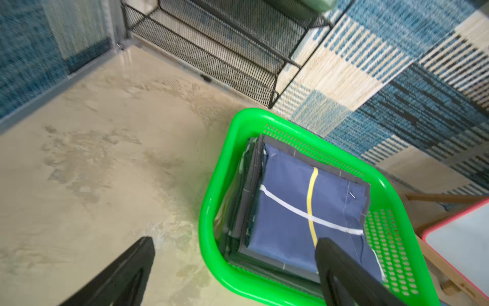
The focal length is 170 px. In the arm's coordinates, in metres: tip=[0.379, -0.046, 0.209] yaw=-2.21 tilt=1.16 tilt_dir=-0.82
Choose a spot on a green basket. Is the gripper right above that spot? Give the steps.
Green basket: pixel (389, 233)
Going straight down, the gripper lands at: (185, 271)
Offset right in the image ≈ 0.363 m
Offset up in the image ≈ 0.059 m
Image right, in the arm's axes = (cos(yaw), sin(yaw)) = (cos(-2.21), sin(-2.21)) = (-0.597, -0.803)
Image up, in the arm's axes = (-sin(yaw), cos(yaw)) = (0.803, -0.597)
Move = offset right × image right + offset up × image up = 0.363 × (-0.597, -0.803) + 0.059 × (0.803, -0.597) = (-0.169, -0.327) m
New position = tip + move = (0.379, -0.046) + (-0.169, -0.327) = (0.210, -0.373) m
Length of the move = √((-0.169)² + (-0.327)²) = 0.368 m
Lined up (within 0.02 m)? 0.368 ≥ 0.02, so no
